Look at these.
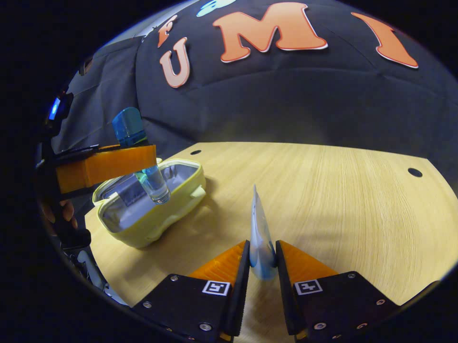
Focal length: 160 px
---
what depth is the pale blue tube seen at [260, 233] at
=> The camera is separated from the pale blue tube seen at [260, 233] by 11.4 cm.
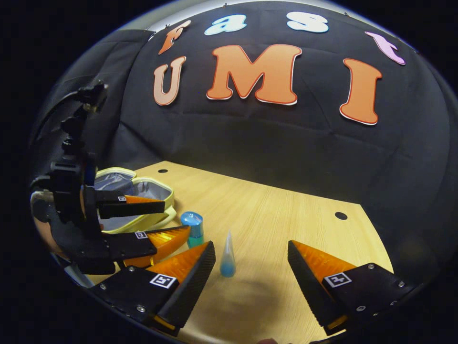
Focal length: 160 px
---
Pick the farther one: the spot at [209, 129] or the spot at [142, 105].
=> Comparing the spot at [142, 105] and the spot at [209, 129], the more distant object is the spot at [142, 105].
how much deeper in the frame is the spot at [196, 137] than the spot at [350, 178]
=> In this image, the spot at [196, 137] is behind the spot at [350, 178] by roughly 23.2 cm.
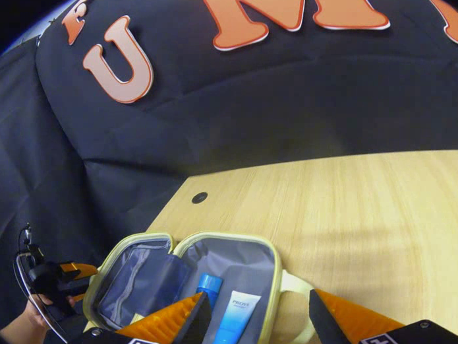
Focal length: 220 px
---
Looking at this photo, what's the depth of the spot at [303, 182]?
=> In camera coordinates, the spot at [303, 182] has a depth of 49.2 cm.
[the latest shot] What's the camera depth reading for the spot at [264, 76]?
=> Along the camera's viewing axis, the spot at [264, 76] is 40.0 cm out.
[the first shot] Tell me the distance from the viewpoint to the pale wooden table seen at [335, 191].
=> Looking through the camera, the pale wooden table seen at [335, 191] is about 25.8 cm away.
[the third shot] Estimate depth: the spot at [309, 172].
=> The spot at [309, 172] appears at a camera distance of 51.6 cm.
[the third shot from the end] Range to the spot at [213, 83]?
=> The spot at [213, 83] has a depth from the camera of 50.4 cm.
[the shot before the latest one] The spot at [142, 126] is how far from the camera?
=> The spot at [142, 126] has a depth from the camera of 81.7 cm.
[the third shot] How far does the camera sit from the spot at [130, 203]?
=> The spot at [130, 203] lies at roughly 78.3 cm from the camera.
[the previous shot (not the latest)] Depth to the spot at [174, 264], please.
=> The scene depth at the spot at [174, 264] is 9.7 cm.
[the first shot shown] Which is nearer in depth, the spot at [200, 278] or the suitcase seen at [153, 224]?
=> Of the spot at [200, 278] and the suitcase seen at [153, 224], the lower depth value goes to the spot at [200, 278].
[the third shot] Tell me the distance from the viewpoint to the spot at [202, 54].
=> The spot at [202, 54] appears at a camera distance of 39.8 cm.
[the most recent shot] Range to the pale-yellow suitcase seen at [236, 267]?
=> The distance from the camera to the pale-yellow suitcase seen at [236, 267] is 34.1 cm.
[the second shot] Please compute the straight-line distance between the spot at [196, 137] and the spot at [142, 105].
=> As the crow flies, the spot at [196, 137] to the spot at [142, 105] is 48.8 cm.
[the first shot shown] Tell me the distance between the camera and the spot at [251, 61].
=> The spot at [251, 61] is at a depth of 37.0 cm.
